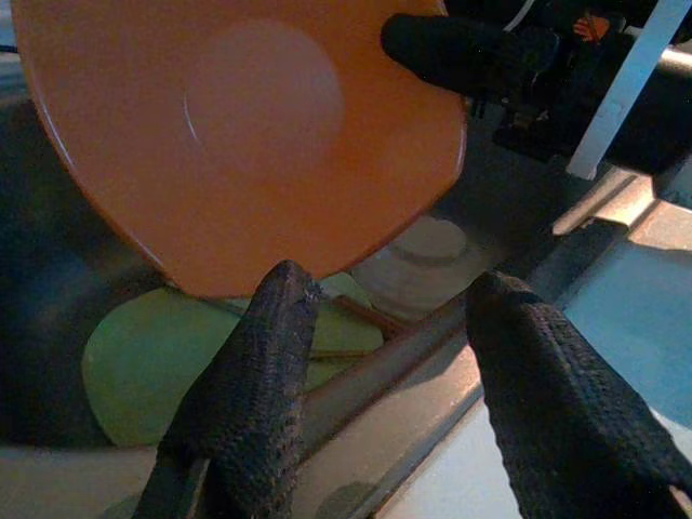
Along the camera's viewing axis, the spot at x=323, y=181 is 235 millimetres out.
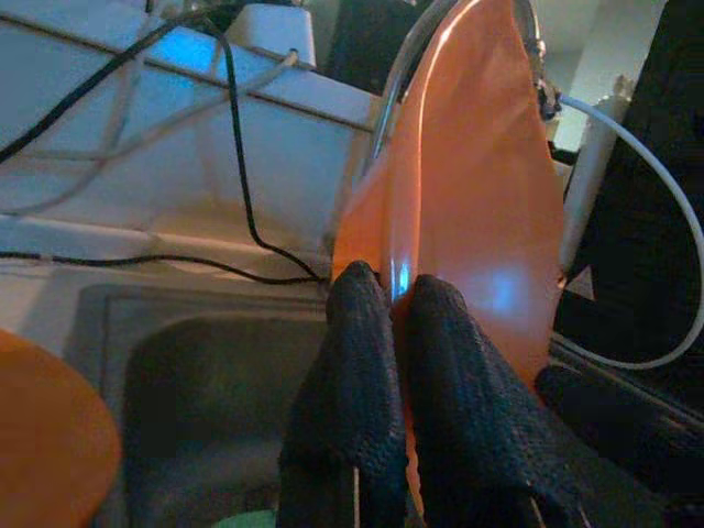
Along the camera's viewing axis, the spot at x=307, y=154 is 496 millimetres out.
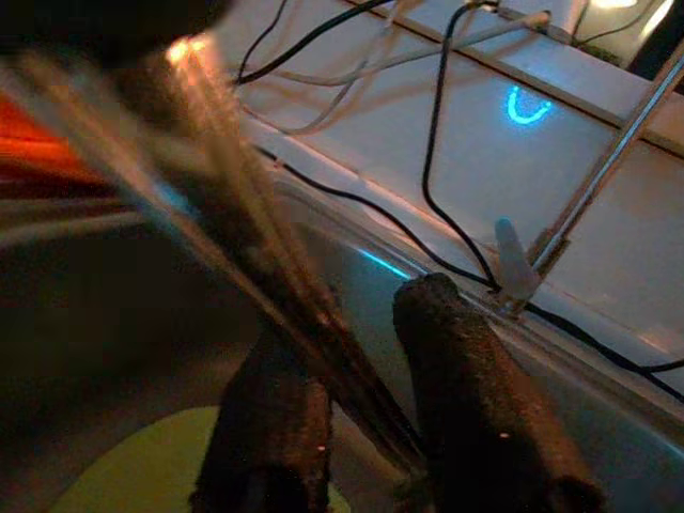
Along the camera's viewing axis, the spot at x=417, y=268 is 404 millimetres out.
